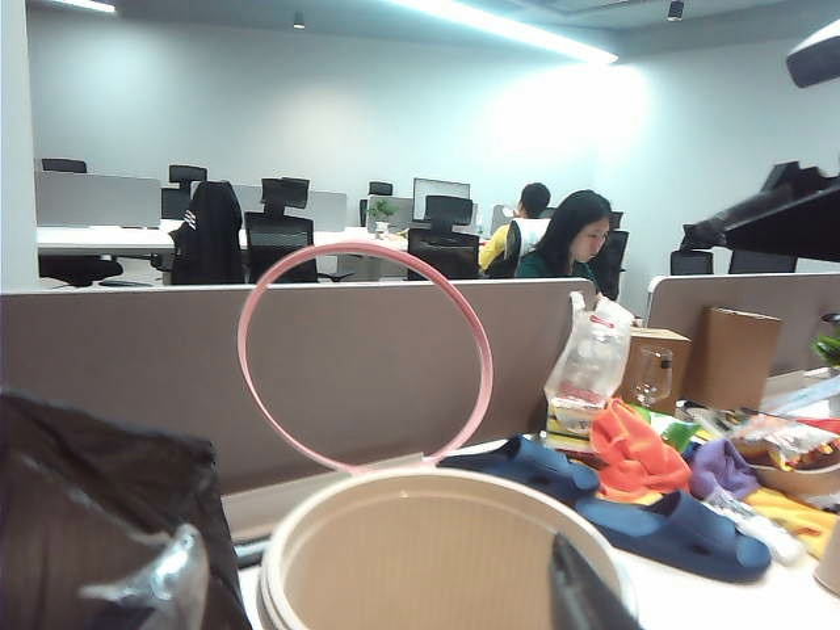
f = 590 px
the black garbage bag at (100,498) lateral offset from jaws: 7.2 in left
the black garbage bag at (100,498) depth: 13.6 in
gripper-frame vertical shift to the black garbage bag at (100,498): 7.1 in down
